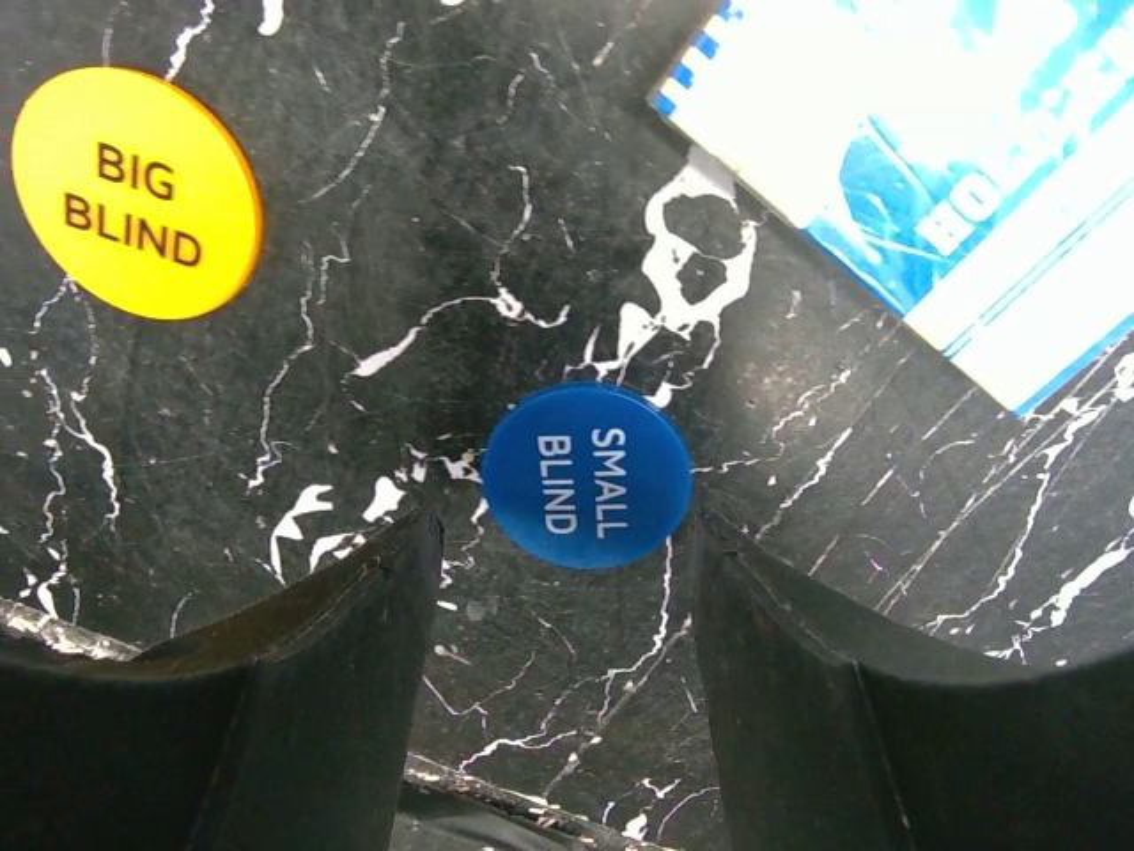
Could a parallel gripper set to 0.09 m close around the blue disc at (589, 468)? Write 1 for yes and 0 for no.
1
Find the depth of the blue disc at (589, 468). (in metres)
~0.159 m.
